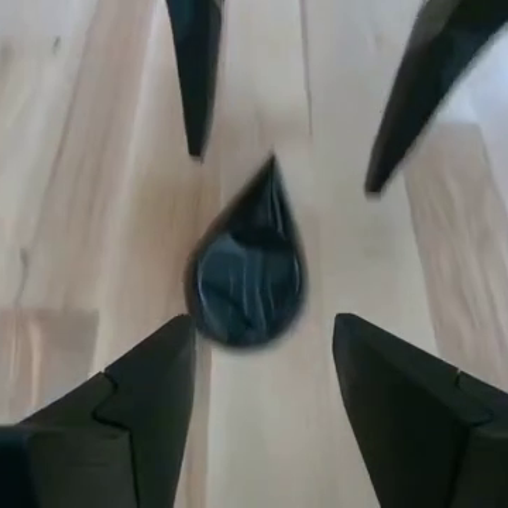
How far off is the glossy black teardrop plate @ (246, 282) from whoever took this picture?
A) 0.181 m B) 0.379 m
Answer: A
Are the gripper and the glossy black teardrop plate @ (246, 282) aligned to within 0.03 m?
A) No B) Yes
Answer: B
